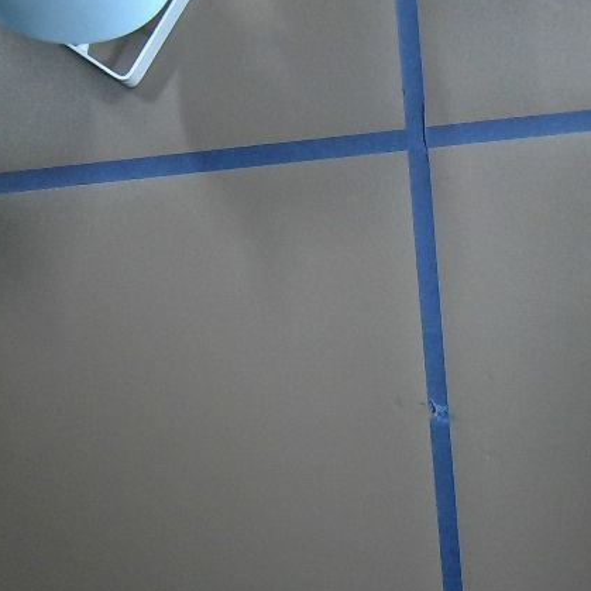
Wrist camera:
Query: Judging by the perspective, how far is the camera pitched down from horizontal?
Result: 86 deg.
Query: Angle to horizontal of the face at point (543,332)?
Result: 0 deg.
